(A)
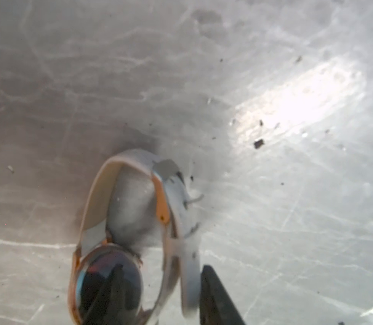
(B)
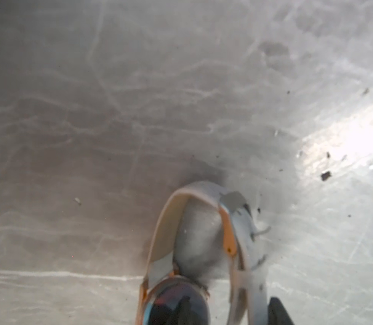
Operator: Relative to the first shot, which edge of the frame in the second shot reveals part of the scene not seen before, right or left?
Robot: Left.
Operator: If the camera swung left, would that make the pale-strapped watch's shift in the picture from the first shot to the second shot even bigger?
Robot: Yes.
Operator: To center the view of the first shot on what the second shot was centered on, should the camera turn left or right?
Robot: Left.
